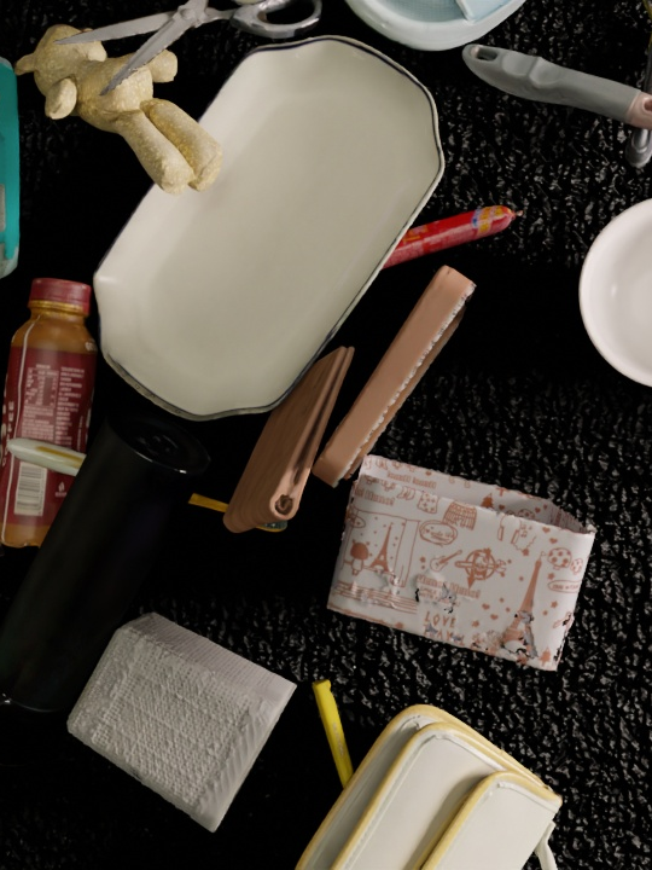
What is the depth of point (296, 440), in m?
0.68
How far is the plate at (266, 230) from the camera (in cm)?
72.0
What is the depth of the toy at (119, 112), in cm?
71.2
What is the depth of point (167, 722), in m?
0.67
